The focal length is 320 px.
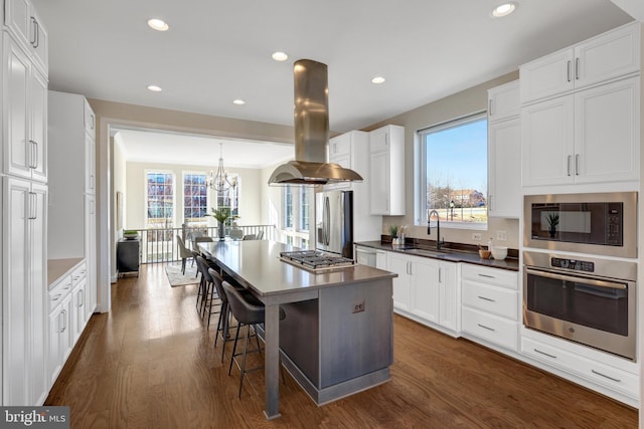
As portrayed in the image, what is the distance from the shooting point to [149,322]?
155 inches

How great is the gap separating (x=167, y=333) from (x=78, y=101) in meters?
2.81

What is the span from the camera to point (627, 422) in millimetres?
2072

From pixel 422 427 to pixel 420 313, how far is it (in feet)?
6.07

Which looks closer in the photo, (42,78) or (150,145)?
(42,78)

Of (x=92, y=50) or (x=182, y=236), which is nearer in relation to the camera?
(x=92, y=50)

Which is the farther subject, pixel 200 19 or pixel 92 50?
pixel 92 50

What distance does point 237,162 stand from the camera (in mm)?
9969

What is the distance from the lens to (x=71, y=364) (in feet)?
9.36

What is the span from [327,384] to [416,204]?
120 inches

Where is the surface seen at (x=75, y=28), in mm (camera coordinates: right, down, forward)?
(-2024, -1531, 2604)

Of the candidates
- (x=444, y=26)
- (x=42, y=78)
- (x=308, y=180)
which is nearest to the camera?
(x=42, y=78)

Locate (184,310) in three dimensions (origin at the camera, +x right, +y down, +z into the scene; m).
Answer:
(-1.91, 1.34, 4.41)

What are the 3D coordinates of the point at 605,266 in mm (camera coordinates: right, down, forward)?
(2058, 380, 2299)

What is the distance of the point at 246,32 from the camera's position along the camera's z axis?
2656 millimetres

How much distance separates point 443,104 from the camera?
4.20 m

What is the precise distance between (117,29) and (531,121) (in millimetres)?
3595

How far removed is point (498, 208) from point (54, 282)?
4031mm

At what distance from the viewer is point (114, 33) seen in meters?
2.67

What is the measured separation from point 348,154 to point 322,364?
3.52 metres

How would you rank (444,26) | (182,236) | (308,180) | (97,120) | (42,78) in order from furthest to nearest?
(182,236) > (97,120) > (308,180) > (444,26) > (42,78)

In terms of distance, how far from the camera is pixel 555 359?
260 centimetres

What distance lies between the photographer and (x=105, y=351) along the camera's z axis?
10.3ft
